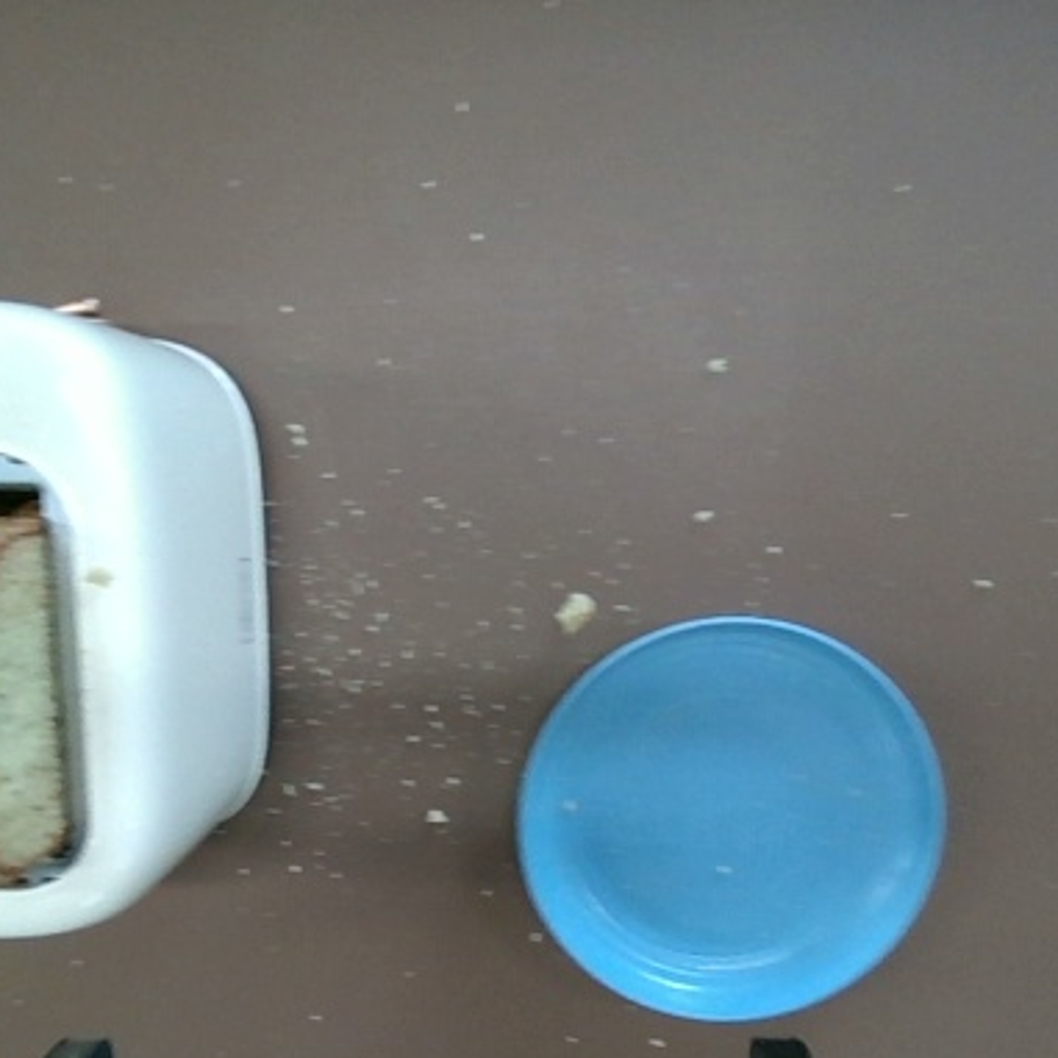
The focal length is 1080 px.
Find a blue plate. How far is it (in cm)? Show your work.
Pixel: (731, 795)
Endpoints: (520, 817), (942, 817)
Size in pixels = 942 − 520 = 422 px
Physical size ≈ 19.8 cm
Distance from the camera = focal length × physical size / size in pixels = 1080 × 19.8 / 422 = 50.7 cm
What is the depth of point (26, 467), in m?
0.35
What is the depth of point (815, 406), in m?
0.50
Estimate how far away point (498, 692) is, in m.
0.52
